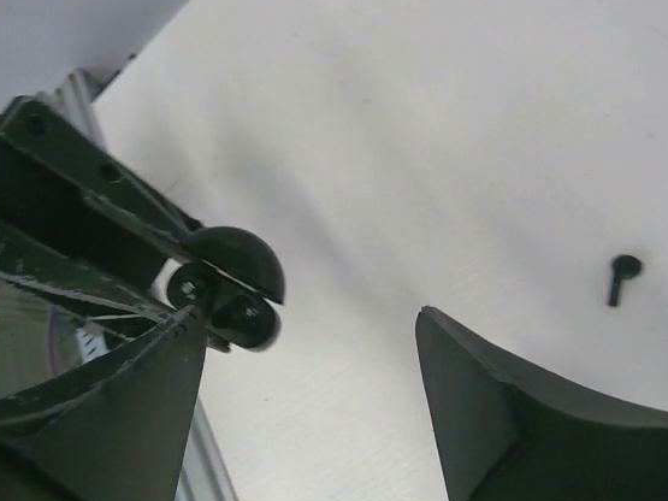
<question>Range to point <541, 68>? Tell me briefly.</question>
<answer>0.346 m, roughly.</answer>
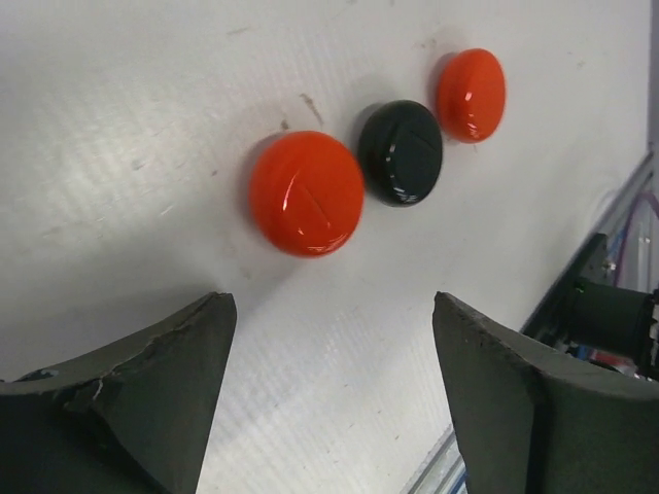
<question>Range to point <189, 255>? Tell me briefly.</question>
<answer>0.143 m, roughly.</answer>
